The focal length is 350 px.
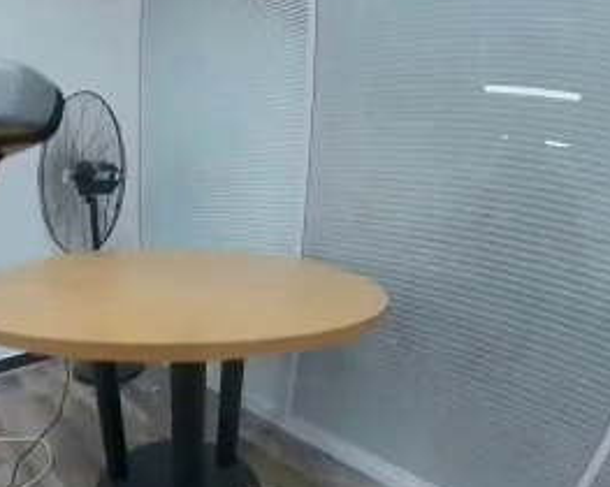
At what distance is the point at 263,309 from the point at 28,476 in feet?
3.613

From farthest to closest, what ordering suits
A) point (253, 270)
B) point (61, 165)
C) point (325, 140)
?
point (61, 165)
point (325, 140)
point (253, 270)

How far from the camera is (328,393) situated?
1.265 metres

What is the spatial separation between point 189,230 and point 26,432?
1.196 m

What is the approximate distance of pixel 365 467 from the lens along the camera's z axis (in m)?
1.131

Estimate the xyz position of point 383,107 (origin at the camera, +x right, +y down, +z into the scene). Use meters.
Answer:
(0.248, -0.425, 1.160)

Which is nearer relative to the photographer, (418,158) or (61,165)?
(418,158)

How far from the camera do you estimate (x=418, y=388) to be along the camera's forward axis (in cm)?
108.1

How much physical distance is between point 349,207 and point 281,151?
34.5 centimetres

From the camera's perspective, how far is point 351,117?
48.04 inches

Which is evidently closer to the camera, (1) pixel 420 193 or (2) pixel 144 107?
(1) pixel 420 193

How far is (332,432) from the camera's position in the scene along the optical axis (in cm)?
124.4

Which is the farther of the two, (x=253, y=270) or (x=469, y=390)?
(x=469, y=390)

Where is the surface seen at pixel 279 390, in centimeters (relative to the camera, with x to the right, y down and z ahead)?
(-9.1, 60.8, 138.7)

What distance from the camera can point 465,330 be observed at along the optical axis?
1.019 metres

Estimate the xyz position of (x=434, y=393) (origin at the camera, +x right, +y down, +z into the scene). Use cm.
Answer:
(43.0, 44.4, 105.2)

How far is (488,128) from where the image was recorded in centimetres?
99.6

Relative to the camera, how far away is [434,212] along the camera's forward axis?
3.554 ft

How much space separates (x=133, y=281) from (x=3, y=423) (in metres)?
1.164

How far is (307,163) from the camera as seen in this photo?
4.311ft

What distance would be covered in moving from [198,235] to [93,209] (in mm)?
538

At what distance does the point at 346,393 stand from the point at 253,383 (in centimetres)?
46.0

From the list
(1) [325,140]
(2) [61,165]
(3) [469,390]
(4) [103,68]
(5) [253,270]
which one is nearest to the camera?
(5) [253,270]
